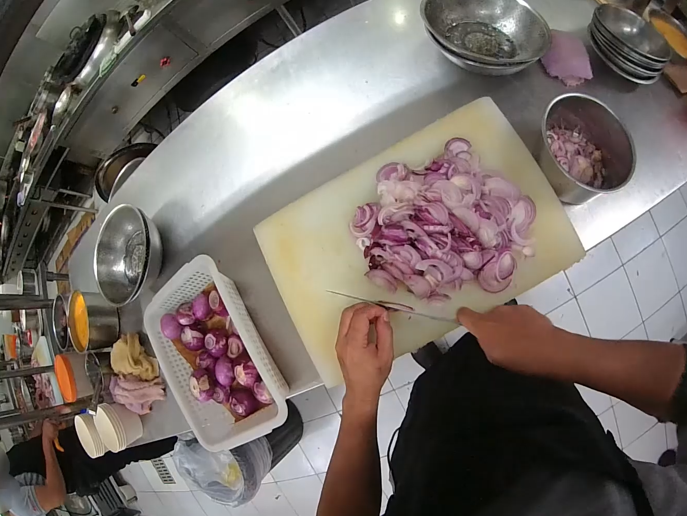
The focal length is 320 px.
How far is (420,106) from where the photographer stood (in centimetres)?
53.1

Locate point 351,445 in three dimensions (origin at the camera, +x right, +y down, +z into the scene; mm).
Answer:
(5, 255, 384)

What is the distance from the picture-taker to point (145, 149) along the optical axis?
1084 mm

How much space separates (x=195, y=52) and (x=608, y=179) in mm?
1845

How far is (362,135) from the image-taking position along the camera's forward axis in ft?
1.81

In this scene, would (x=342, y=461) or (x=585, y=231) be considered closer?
(x=342, y=461)

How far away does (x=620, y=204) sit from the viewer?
0.39m

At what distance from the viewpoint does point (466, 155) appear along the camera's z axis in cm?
44.0

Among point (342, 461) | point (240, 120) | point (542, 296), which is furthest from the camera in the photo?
point (542, 296)

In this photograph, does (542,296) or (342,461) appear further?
(542,296)

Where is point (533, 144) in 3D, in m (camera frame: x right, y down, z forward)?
(0.320, -0.201, 0.454)

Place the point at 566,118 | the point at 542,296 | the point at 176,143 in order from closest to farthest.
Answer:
the point at 566,118
the point at 176,143
the point at 542,296

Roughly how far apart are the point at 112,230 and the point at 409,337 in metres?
0.75

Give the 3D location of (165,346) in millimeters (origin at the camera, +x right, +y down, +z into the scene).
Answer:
(-378, 179, 576)

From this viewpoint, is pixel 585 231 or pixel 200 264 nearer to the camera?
pixel 585 231

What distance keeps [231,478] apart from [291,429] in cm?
42.7

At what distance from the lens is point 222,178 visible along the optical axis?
641mm

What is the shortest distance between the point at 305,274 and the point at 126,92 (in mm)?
1734

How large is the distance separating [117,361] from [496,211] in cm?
90.9

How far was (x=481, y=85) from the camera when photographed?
0.50 meters

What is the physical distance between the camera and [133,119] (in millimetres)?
1566

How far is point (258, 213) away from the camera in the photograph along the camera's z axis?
24.24 inches

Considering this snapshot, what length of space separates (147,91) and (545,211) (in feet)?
6.49
